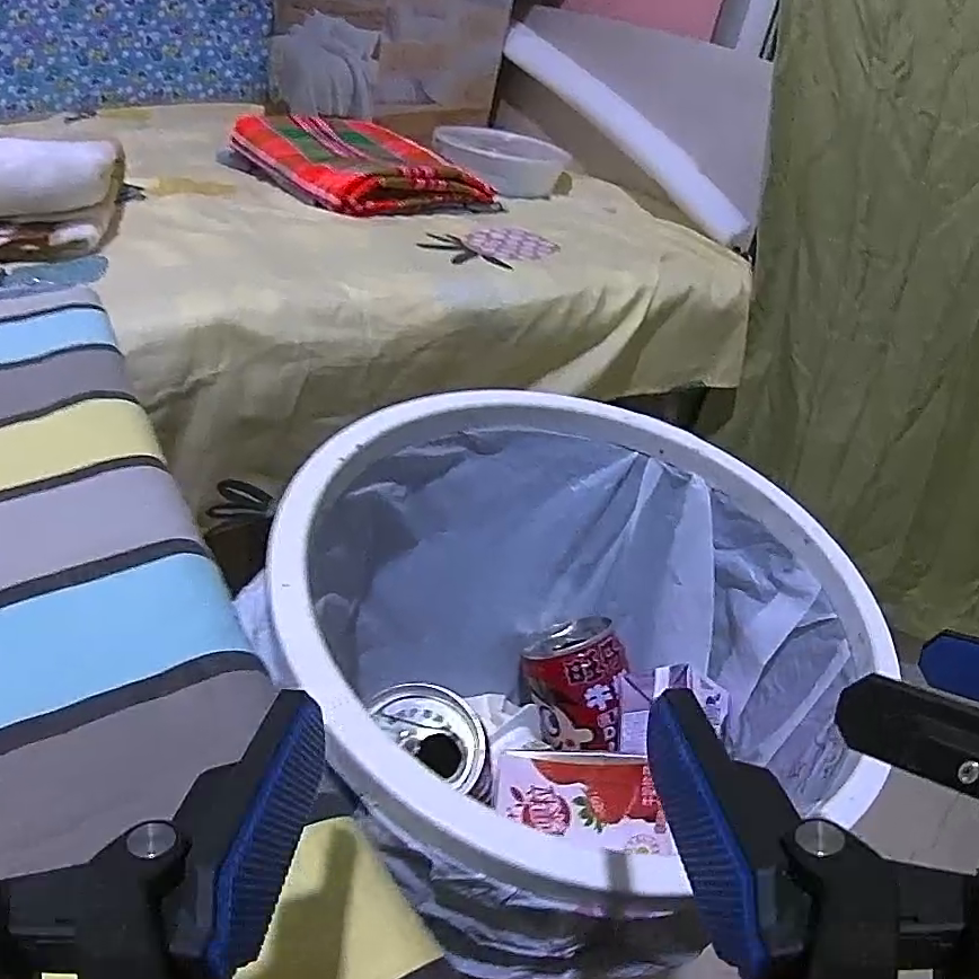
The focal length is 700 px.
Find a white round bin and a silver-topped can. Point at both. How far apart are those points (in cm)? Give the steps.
White round bin: pixel (316, 634), depth ≈ 19.3 cm
Silver-topped can: pixel (425, 731), depth ≈ 23.1 cm
Difference across the image ≈ 4.8 cm
Depth difference = 23.1 − 19.3 = 3.8 cm
Straight-line distance = √(difference across the image² + depth difference²) = √(4.8² + 3.8²) = 6.1 cm
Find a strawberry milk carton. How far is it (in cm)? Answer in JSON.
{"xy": [579, 787], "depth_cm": 24.9}
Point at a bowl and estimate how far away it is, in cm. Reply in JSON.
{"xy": [504, 161], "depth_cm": 99.0}
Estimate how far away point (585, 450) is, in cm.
34.0
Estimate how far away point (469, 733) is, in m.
0.231
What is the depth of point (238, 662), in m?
0.187
